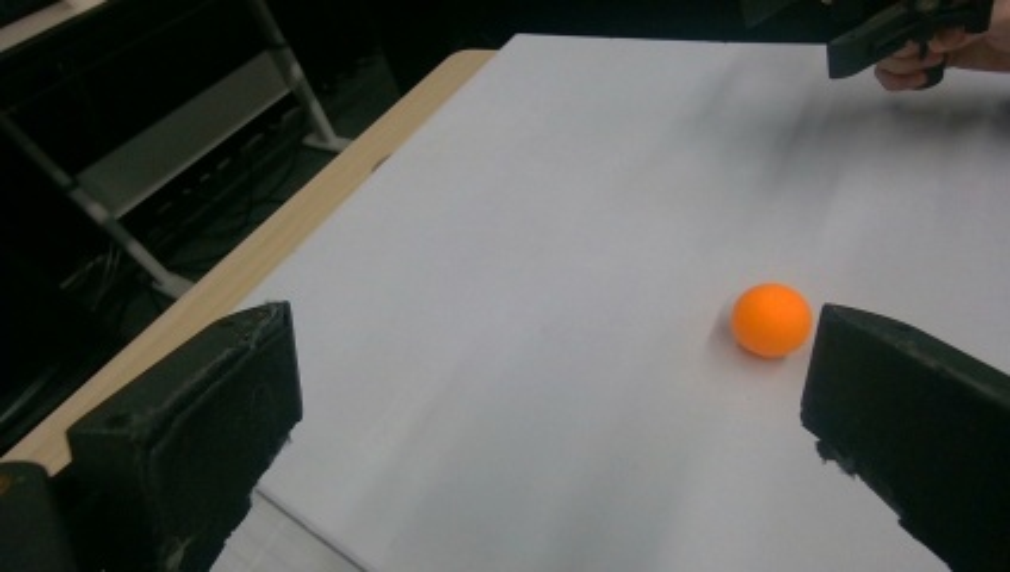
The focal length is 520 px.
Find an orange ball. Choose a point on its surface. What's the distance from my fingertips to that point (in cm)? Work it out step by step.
Where the fingertips would meet: at (549, 320), depth ≈ 11.4 cm
Orange ball: at (772, 318), depth ≈ 27.0 cm
Forward = object depth - fingertip depth = 27.0 - 11.4 = 15.6 cm
Right of the fingertips ≈ 13.1 cm
Down from the fingertips ≈ 0.9 cm
Total distance = √(forward² + right² + down²) = √(15.6² + 13.1² + 0.9²) = 20.4 cm
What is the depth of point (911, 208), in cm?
34.2
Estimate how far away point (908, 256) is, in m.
0.319
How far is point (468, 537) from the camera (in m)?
0.266
